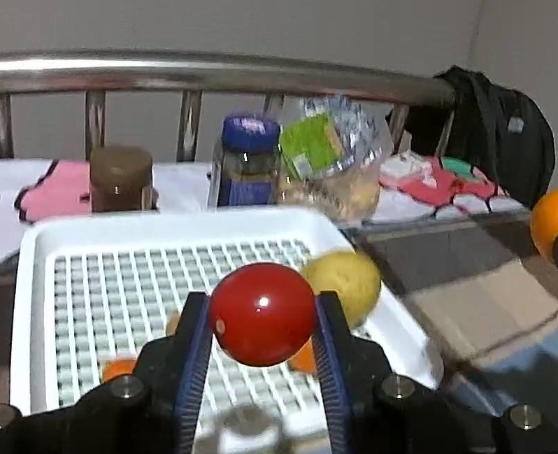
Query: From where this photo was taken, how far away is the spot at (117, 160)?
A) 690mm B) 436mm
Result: B)
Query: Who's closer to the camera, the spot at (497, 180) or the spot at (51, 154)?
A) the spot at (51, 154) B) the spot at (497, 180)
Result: B)
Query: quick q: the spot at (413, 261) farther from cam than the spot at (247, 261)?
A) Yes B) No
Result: A)
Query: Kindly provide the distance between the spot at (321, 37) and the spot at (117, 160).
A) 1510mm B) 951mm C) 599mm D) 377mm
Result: A)
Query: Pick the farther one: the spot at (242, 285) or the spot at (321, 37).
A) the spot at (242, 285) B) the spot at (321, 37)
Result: B)
